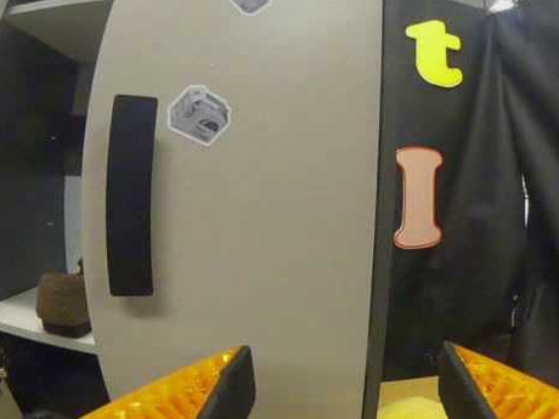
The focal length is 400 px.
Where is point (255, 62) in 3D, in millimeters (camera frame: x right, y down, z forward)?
(-23, -135, 296)

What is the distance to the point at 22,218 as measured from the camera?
1.712 ft

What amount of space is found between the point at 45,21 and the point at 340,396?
642mm

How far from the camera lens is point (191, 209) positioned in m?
0.289

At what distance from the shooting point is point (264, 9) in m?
0.294

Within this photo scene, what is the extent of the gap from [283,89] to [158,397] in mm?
269

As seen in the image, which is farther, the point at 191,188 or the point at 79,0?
the point at 79,0

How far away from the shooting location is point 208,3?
0.922 feet

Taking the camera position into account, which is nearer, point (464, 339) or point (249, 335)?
point (249, 335)

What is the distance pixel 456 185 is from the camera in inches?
41.09

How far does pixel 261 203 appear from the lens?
0.306 meters

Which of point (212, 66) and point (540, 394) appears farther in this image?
point (212, 66)

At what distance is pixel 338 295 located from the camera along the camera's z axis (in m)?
0.330

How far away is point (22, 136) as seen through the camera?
0.500 metres

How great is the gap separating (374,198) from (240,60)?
0.583 feet

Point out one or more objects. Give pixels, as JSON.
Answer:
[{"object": "cabinet shelf", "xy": [24, 317]}]

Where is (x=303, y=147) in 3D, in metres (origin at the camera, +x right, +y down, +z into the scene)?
(0.019, -0.057, 0.313)

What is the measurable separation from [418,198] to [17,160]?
94.8 cm
